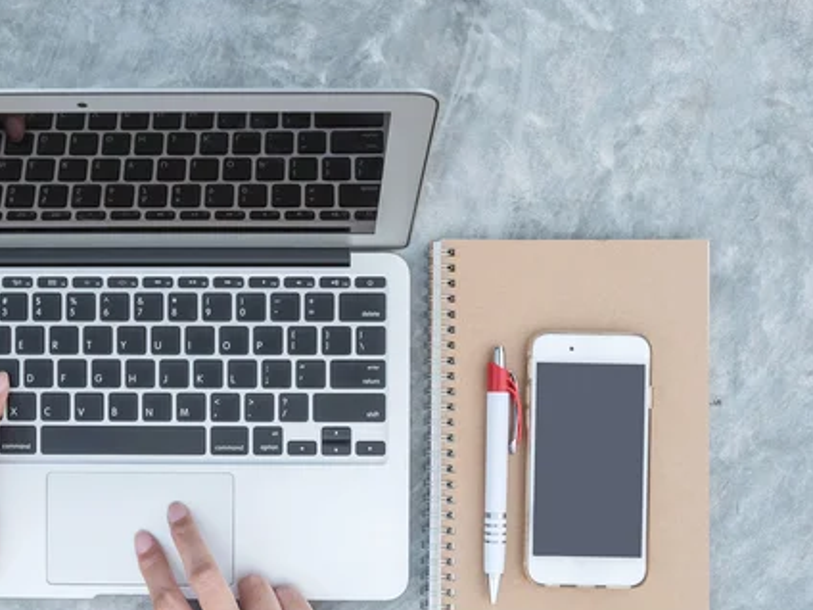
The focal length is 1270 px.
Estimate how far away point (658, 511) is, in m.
0.681
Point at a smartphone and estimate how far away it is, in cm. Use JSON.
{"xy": [587, 459], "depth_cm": 67.3}
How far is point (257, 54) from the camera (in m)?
0.697
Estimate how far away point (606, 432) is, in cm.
67.3
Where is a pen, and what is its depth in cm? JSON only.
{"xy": [499, 463], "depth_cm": 67.1}
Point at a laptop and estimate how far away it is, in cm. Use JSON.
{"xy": [146, 315], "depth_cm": 67.6}
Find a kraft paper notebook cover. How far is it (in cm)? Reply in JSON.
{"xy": [677, 417], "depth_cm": 68.2}
